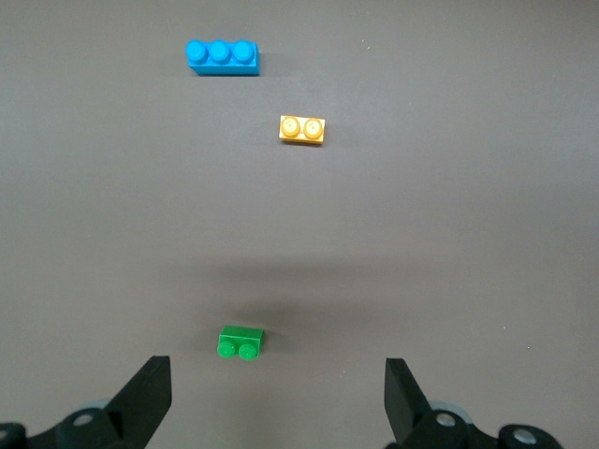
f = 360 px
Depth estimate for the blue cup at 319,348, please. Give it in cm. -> I don't see any blue cup in this image.
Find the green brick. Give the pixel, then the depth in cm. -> 241,342, 54.5 cm
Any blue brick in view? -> yes
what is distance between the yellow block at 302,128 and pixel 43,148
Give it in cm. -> It's about 39.6 cm.
